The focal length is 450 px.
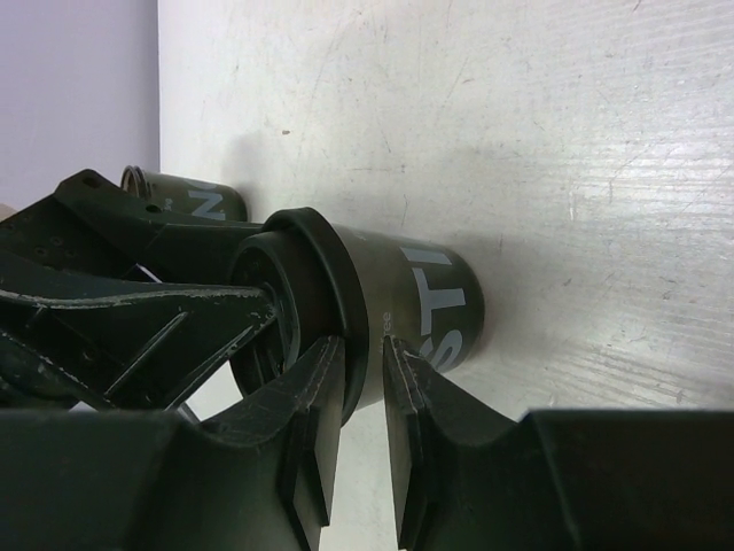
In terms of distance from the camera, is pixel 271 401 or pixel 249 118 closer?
pixel 271 401

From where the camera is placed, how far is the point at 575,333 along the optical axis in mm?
184

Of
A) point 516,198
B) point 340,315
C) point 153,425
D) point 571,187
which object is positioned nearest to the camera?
point 153,425

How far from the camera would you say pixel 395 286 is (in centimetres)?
17.3

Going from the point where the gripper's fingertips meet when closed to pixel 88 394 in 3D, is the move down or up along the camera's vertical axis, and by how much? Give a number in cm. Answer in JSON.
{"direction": "down", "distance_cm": 2.8}

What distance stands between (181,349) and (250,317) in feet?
0.106

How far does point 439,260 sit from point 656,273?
8.5cm

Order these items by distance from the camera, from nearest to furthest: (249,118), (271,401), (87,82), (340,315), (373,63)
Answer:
1. (271,401)
2. (340,315)
3. (373,63)
4. (249,118)
5. (87,82)

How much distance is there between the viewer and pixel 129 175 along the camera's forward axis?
0.396 metres

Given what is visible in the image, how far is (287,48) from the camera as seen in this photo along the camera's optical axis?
0.359 m

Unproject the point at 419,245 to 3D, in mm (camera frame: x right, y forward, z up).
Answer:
(25, 210, 13)

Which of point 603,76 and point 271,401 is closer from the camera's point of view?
point 271,401

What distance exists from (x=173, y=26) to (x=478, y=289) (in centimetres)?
59.3

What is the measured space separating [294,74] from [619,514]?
0.374 meters

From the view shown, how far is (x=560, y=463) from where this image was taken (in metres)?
0.030

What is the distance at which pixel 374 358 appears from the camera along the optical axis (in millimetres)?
160

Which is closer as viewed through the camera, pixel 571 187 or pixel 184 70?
pixel 571 187

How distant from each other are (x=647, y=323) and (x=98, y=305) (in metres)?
0.201

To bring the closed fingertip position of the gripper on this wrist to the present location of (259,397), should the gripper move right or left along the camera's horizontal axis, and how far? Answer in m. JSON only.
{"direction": "left", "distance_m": 0.018}

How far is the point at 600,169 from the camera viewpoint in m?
0.173

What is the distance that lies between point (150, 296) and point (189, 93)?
47.1 centimetres

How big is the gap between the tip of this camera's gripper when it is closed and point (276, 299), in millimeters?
33

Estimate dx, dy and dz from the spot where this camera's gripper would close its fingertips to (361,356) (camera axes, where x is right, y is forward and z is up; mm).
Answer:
(2, 5, -9)

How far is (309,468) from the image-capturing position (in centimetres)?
8.0

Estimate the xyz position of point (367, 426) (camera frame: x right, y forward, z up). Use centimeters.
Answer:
(0.2, 29.6, -10.0)

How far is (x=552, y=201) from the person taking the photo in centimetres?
18.9

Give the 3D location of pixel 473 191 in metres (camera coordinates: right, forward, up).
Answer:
(0.053, 0.221, 0.041)
